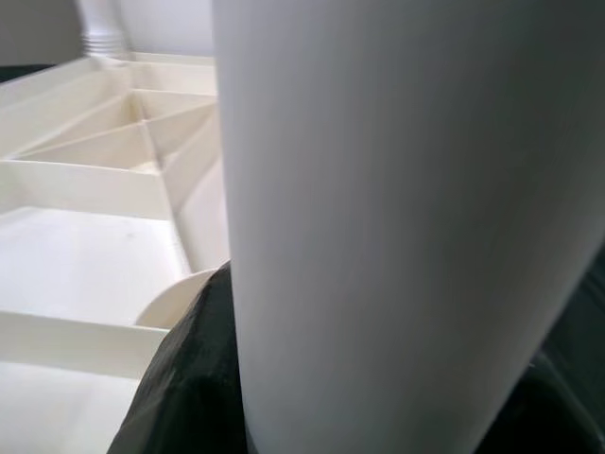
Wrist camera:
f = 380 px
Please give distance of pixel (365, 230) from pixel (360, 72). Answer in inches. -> 0.7
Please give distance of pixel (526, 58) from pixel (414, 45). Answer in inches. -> 0.4
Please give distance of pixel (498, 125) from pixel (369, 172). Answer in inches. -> 0.6
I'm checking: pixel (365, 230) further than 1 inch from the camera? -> yes
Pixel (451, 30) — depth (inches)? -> 1.4
